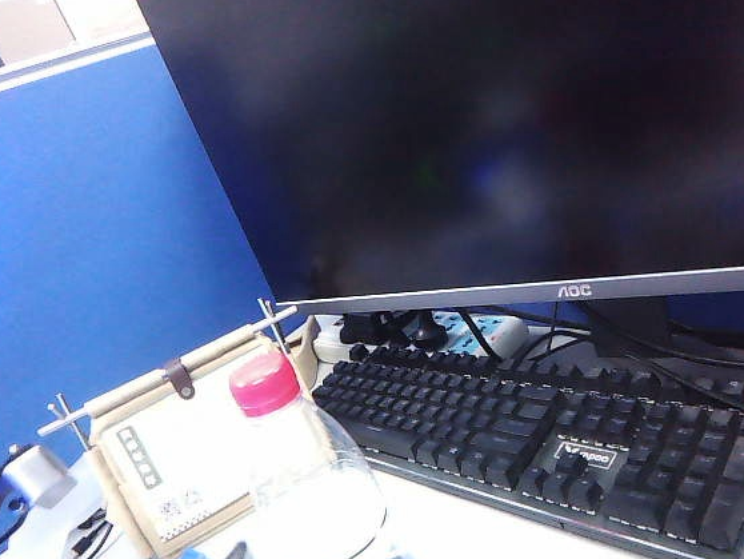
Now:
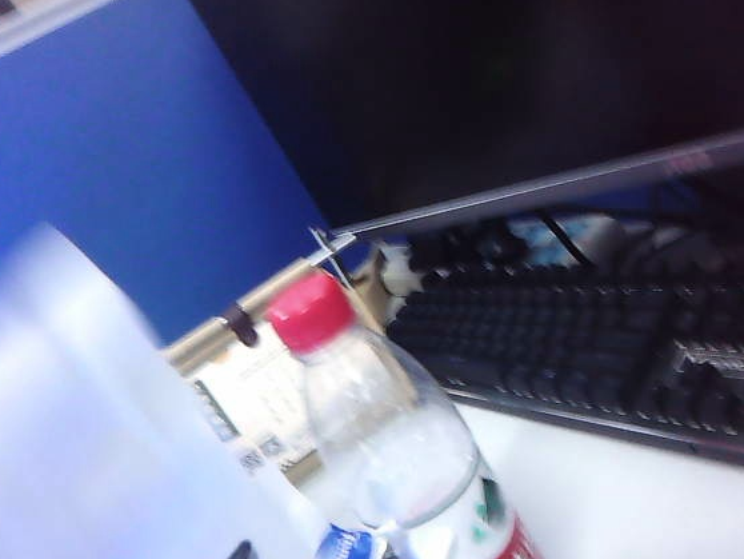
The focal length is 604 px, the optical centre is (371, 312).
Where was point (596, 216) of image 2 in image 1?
[506, 315]
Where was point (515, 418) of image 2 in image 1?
[420, 487]
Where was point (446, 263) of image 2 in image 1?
[373, 338]
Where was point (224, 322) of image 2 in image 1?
[164, 374]
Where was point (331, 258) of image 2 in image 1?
[272, 324]
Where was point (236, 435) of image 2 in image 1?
[160, 483]
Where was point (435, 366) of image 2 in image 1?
[356, 433]
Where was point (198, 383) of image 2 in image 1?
[128, 429]
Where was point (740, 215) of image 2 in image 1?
[615, 333]
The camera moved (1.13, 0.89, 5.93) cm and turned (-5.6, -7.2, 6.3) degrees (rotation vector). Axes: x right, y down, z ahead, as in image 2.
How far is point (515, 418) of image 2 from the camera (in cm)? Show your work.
Match in image 1: (420, 487)
Lens distortion: small
Without the rotation = (420, 487) rotated by (5.6, 7.2, -6.3) degrees = (511, 417)
Disparity in x = 511 - 515 = -4 px, too small to triangulate
Depth by eye ≈ 46.2 cm
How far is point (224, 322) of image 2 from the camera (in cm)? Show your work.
Match in image 1: (164, 374)
Lens distortion: small
Without the rotation = (164, 374) rotated by (5.6, 7.2, -6.3) degrees = (251, 331)
Disparity in x = 251 - 224 = 27 px
Pixels from centre = 251 - 371 = -120 px
Depth = (focal length · move right - pixels from centre · move ahead) / disparity = (604 · 1.13 - (-120) · 5.93) / 27 = (682.52 - (-711.6)) / 27 = 1394.12 / 27 = 51.6 cm
